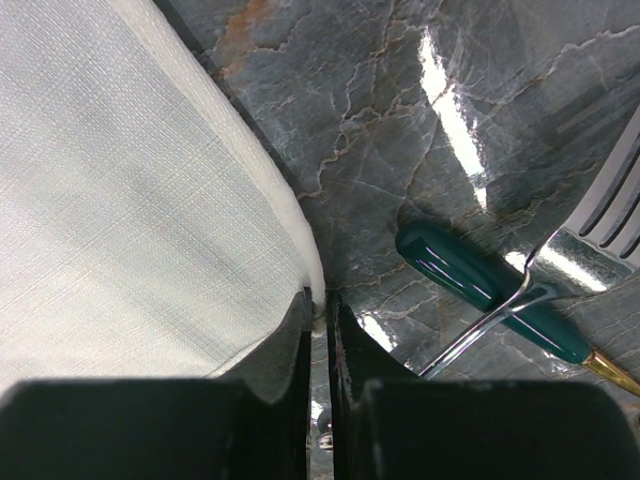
(1) What's the range from the camera to the spot at pixel [527, 43]?
A. 10.2 cm B. 4.7 cm
Solution: A
(2) Can you tell how far the spot at pixel [154, 226] is from the camera?
A. 13.8 cm B. 23.3 cm
Solution: A
(3) Find the distance between the spot at pixel [222, 241] and the camera.
A. 44.2 cm B. 24.9 cm C. 14.0 cm
Solution: C
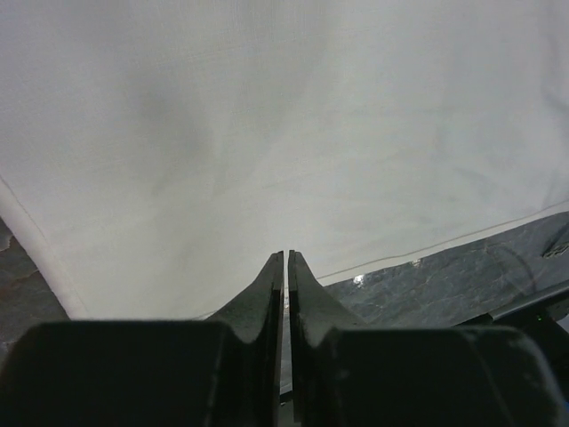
(4) What's the range from the camera to the spot at pixel [153, 278]?
A. 46.8 cm B. 22.3 cm C. 10.6 cm
Solution: B
(5) Can you tell how far the spot at pixel [130, 297] is from the camera?
A. 11.3 cm B. 15.9 cm C. 31.8 cm D. 22.5 cm
Solution: D
(6) Find the distance between the spot at pixel [68, 242] and the camera.
A. 18.6 cm B. 8.9 cm C. 4.2 cm D. 39.2 cm
Solution: A
